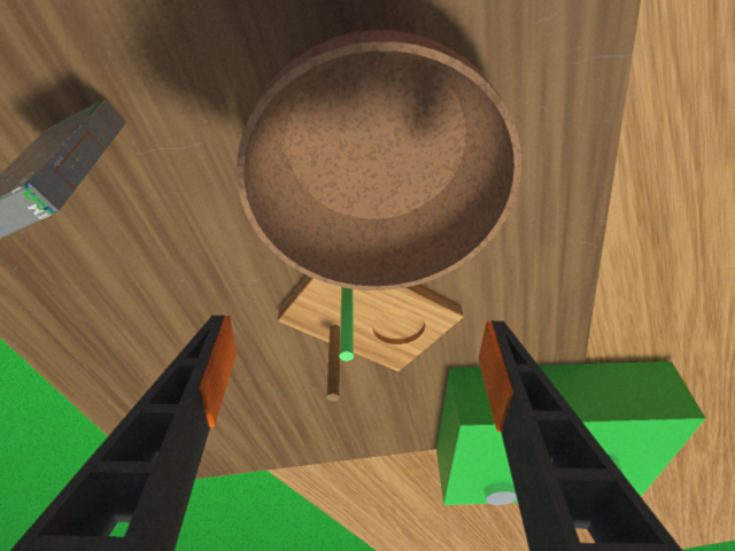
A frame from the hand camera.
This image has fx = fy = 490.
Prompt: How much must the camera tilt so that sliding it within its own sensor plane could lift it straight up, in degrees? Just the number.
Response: 48

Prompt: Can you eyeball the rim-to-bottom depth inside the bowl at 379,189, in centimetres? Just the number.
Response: 3.3

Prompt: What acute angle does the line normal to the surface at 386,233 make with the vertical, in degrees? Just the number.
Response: 56

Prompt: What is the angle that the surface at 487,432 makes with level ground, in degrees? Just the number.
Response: 0

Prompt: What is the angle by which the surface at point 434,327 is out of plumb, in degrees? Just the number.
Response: 90

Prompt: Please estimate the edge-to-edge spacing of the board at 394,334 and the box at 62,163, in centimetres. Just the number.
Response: 10.2

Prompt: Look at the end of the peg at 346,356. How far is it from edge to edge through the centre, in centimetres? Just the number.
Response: 0.6

